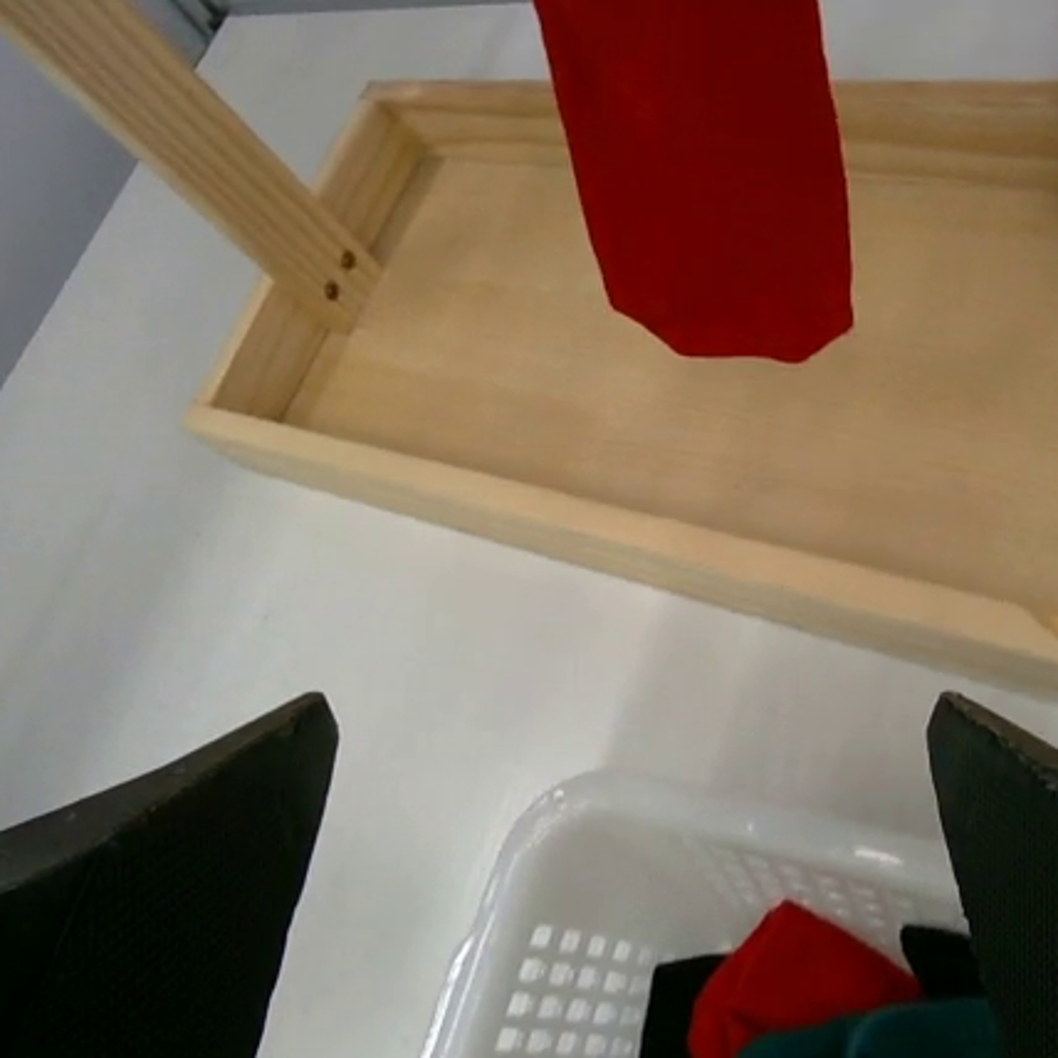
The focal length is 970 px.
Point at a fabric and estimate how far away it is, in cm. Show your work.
Position in the image: (797, 975)
Endpoints: (762, 923), (807, 1027)
Apparent size = sqrt((807 - 762)^2 + (1027 - 923)^2) = 113 px
Actual size ≈ 3.3 cm
Depth = focal length * actual size / apparent size = 970 * 3.3 / 113 = 28.3 cm
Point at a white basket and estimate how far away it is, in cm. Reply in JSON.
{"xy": [621, 876], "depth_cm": 30.1}
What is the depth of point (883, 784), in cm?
36.1
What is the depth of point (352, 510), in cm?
51.7
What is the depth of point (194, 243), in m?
0.669
